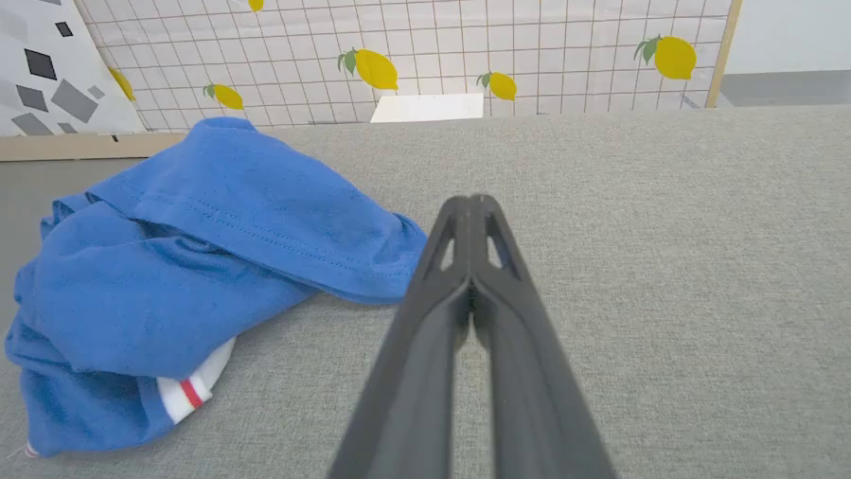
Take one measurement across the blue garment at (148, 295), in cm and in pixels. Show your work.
Actual span ≈ 18.0 cm
Opposite edges: (22, 367), (347, 182)
Span in the image = √((347 − 22)² + (367 − 182)²) = 374 px
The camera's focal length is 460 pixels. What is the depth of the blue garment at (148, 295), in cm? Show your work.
Depth = focal length × actual span / span in the image = 460 × 18.0 / 374 = 22.1 cm
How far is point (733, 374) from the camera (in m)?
0.21
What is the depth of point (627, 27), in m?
0.85
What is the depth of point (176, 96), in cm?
99.9
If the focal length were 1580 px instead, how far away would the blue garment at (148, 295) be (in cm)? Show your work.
Depth = focal length × actual span / span in the image = 1580 × 18.0 / 374 = 76.0 cm
